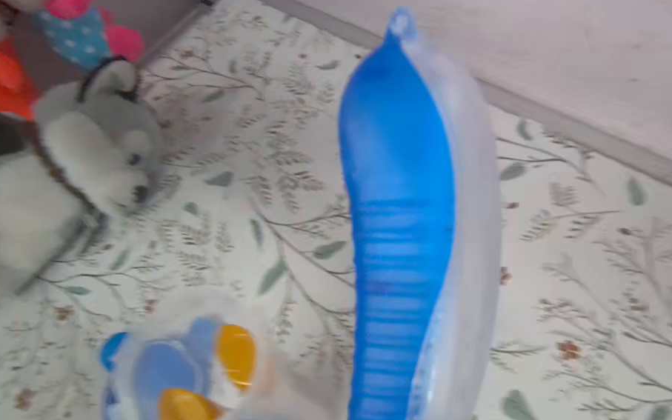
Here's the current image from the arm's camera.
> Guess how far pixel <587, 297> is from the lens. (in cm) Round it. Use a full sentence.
The range from the camera to pixel <587, 297> is 35 cm.
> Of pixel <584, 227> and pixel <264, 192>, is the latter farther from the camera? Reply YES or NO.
YES
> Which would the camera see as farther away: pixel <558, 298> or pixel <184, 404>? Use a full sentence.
Between pixel <558, 298> and pixel <184, 404>, the more distant from the lens is pixel <558, 298>.
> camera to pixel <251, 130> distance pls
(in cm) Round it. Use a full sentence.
From the lens, pixel <251, 130> is about 55 cm away.
